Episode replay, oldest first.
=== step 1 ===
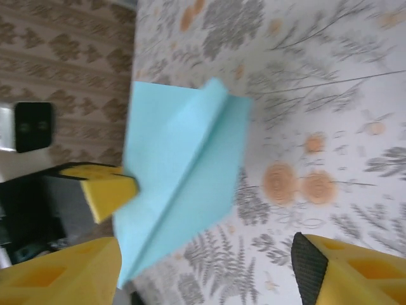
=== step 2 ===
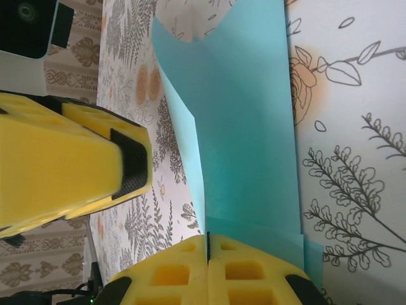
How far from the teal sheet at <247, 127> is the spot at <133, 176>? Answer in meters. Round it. About 0.05 meters.
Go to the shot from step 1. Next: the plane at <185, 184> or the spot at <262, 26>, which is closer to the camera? The plane at <185, 184>, it seems.
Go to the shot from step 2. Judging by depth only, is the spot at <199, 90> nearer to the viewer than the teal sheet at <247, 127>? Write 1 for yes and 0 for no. 0
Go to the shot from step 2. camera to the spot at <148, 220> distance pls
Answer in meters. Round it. Looks like 0.22 meters.
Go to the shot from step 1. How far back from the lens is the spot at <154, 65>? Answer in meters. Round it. It's roughly 0.53 meters from the lens.
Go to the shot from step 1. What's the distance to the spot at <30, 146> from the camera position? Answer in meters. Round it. The camera is 0.21 meters from the spot at <30, 146>.
